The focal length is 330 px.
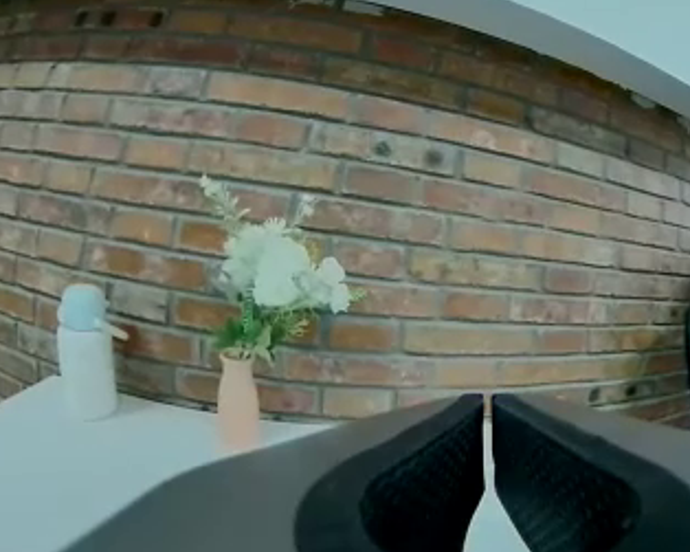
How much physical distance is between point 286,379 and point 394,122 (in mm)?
435

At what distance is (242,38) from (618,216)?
2.478 feet

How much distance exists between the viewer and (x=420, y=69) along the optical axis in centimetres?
47.8

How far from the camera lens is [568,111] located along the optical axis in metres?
0.464

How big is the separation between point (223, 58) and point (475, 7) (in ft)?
1.330

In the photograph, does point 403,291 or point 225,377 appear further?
point 403,291

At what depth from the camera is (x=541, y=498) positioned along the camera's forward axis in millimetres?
67

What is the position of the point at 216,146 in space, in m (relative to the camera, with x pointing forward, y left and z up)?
(0.514, 0.206, 0.190)

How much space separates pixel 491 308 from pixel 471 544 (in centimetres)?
34.6

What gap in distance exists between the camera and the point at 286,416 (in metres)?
0.551

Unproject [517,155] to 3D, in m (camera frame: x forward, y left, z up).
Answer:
(0.482, -0.280, 0.207)

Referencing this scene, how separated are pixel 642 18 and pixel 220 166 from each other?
29.40 inches

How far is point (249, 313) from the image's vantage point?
40.0 centimetres

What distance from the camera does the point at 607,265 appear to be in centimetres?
49.1

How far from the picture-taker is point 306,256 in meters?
0.354

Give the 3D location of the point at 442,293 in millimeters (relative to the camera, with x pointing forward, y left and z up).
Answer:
(515, -152, -30)

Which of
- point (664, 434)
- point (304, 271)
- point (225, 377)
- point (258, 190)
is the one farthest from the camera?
point (258, 190)

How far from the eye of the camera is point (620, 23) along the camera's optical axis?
0.309m

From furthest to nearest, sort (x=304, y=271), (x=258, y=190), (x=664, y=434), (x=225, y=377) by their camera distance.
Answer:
(x=258, y=190) > (x=225, y=377) > (x=304, y=271) > (x=664, y=434)

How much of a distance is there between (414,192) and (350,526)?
1.623ft

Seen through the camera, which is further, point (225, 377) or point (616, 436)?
point (225, 377)

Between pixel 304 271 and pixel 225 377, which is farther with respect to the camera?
pixel 225 377

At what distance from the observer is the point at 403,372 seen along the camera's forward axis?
53.3 cm
